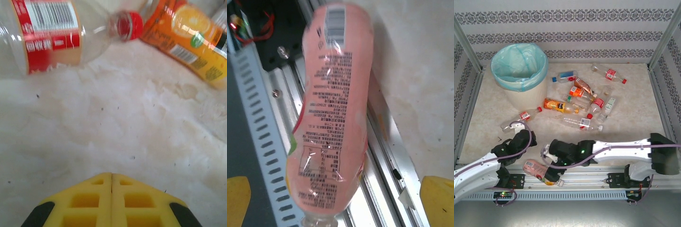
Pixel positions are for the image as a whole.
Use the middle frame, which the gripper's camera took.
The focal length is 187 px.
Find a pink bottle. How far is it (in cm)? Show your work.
Location: (334, 118)
Edge pixels: (300, 111), (365, 120)
Size in pixels = √((365 − 300)² + (120 − 111)²) = 66 px
Physical size ≈ 5.3 cm
Depth = focal length × physical size ÷ size in pixels = 187 × 5.3 ÷ 66 = 15.0 cm
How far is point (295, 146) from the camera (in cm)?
14.5
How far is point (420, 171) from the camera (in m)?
0.171
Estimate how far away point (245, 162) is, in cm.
23.6
